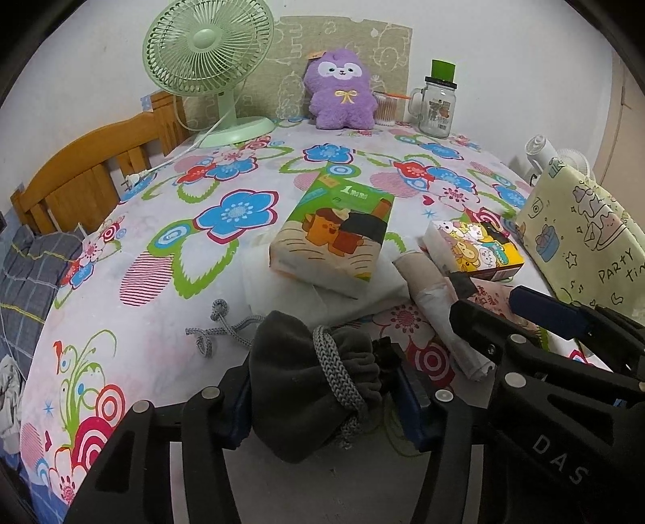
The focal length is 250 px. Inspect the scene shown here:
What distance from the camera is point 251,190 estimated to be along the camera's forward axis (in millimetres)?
249

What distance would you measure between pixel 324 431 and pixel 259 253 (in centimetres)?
10.9

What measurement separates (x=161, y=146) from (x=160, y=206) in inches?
15.84

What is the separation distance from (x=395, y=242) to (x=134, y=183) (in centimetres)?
40.6

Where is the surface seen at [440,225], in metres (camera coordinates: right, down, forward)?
(0.085, -0.042, 0.168)

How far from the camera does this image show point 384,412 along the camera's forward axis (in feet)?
0.355

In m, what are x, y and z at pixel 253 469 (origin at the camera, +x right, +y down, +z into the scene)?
(-0.034, 0.088, 0.088)

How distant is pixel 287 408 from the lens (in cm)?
8.0

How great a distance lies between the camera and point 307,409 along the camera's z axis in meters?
0.080

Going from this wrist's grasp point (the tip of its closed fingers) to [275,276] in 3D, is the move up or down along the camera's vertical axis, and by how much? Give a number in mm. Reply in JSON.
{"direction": "up", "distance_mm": 38}

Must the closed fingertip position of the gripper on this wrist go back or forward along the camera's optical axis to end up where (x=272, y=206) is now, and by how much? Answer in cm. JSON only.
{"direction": "forward", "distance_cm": 9.6}

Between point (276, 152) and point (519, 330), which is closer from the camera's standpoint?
point (519, 330)

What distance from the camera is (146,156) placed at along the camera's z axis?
0.481m

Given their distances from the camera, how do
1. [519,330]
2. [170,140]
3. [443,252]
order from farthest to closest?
[170,140]
[443,252]
[519,330]

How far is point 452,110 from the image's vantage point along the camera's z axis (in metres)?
0.392

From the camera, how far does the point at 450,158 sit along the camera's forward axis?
0.349m

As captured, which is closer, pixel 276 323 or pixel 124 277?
pixel 276 323

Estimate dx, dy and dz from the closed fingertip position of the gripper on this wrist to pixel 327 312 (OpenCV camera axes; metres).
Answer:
(0.001, -0.019, 0.000)

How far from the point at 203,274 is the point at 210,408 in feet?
0.401

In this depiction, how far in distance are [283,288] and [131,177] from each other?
380 mm

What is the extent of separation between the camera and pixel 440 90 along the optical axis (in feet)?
1.187

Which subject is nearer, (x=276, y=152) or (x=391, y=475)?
(x=391, y=475)

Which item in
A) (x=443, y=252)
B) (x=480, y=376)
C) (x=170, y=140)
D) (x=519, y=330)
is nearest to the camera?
(x=519, y=330)

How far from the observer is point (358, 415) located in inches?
3.19

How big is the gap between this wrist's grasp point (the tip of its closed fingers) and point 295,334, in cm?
4.0

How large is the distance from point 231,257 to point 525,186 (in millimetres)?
486

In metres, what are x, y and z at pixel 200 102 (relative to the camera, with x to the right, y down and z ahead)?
(-0.307, -0.444, 0.435)
